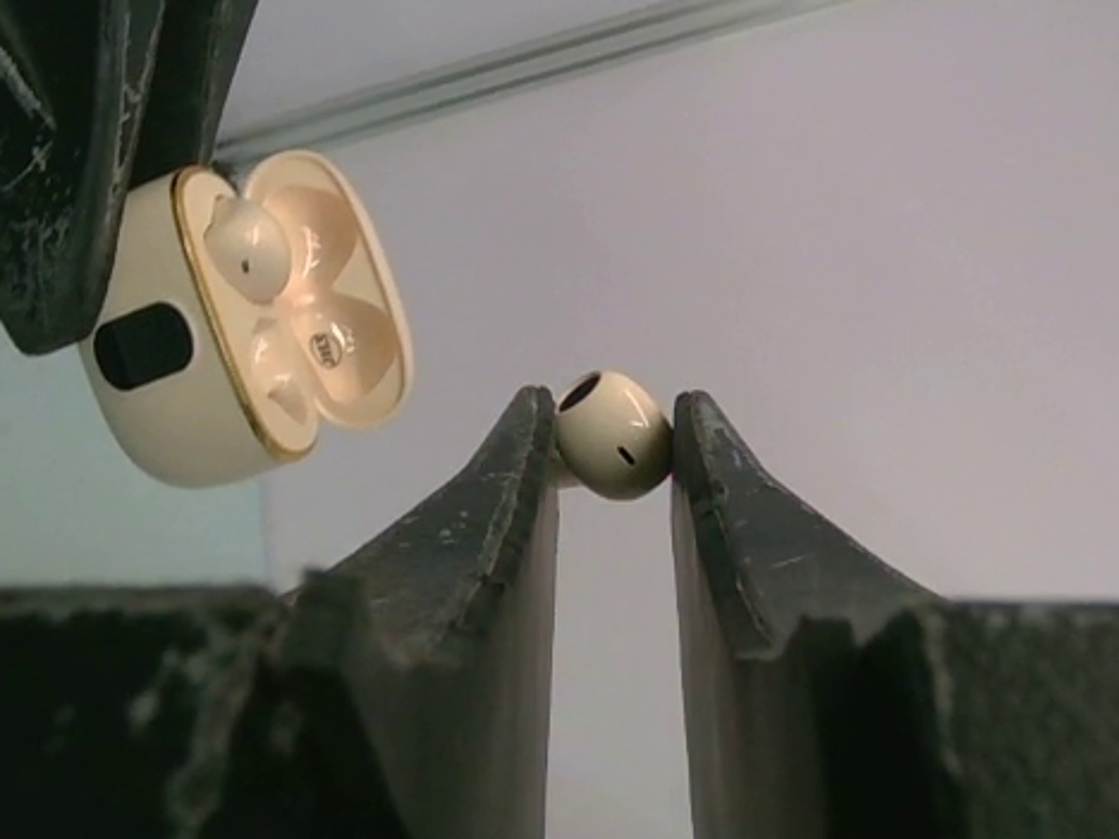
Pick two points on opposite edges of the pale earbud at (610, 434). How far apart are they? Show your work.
True size ~ 1.8 cm
Endpoints: (577, 384), (648, 491)
Apparent size = sqrt((648 - 577)**2 + (491 - 384)**2) = 128 px
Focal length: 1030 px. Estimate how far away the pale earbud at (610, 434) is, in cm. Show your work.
Distance = focal length * true size / apparent size = 1030 * 1.8 / 128 = 14.5 cm
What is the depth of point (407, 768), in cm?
5.1
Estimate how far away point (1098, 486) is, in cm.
71.8
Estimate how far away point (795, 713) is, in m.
0.047
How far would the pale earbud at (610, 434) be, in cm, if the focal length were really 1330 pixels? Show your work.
Distance = focal length * true size / apparent size = 1330 * 1.8 / 128 = 18.7 cm
